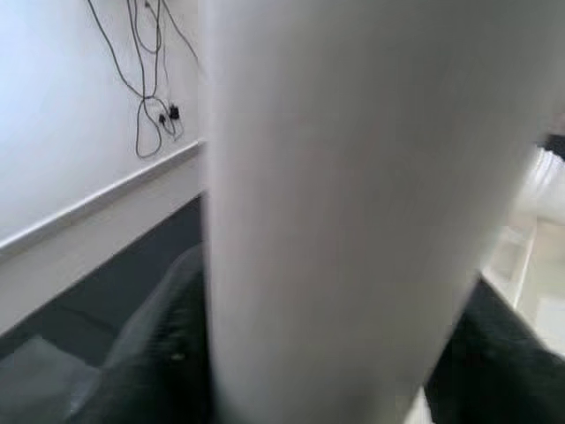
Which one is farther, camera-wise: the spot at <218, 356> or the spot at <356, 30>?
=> The spot at <218, 356>
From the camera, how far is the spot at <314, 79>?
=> About 4.4cm
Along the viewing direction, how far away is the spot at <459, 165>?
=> About 4.7cm
